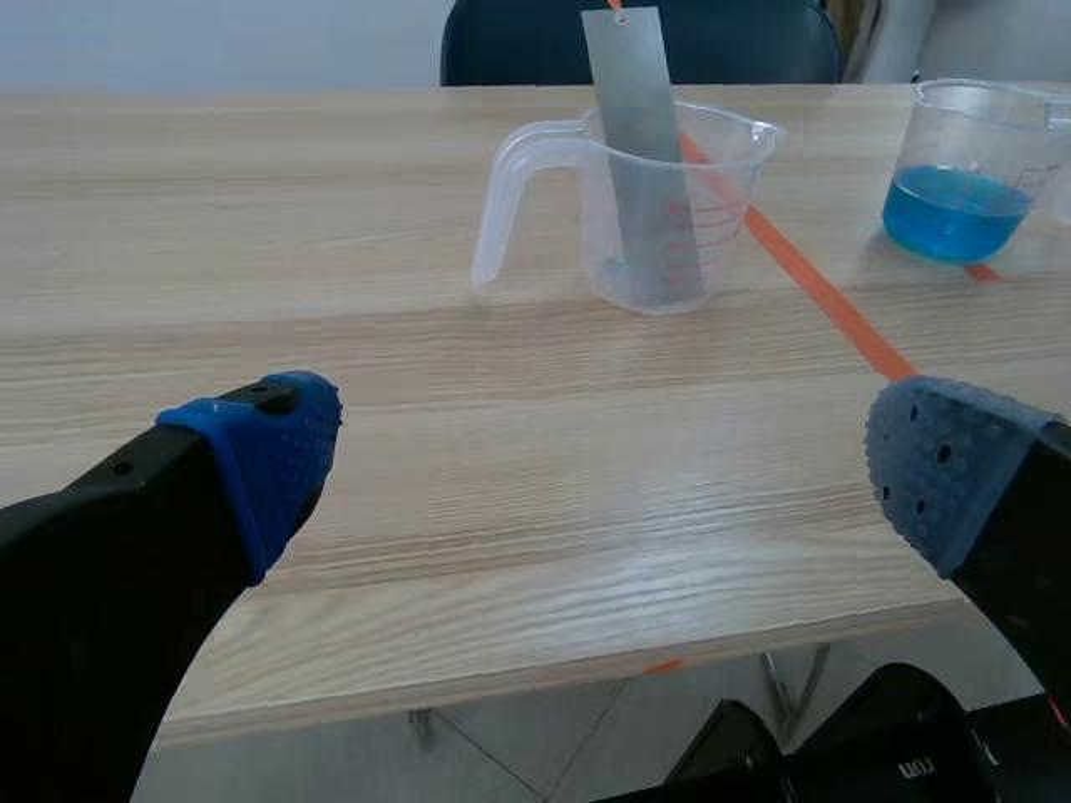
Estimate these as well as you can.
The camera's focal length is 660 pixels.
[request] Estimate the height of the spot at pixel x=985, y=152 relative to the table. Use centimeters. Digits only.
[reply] 7.0
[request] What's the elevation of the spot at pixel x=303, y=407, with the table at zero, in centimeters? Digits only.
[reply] 12.5
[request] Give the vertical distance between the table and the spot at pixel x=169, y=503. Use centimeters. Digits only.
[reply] 13.3
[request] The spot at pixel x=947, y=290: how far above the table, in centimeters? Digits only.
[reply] 0.0
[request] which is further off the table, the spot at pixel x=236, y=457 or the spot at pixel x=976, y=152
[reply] spot at pixel x=236, y=457
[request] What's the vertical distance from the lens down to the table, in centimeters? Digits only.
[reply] 19.3
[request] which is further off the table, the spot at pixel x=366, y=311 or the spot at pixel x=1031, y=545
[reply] spot at pixel x=1031, y=545
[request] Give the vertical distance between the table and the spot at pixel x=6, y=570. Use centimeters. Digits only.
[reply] 14.5
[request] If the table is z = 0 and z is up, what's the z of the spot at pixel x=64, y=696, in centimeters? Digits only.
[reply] 13.1
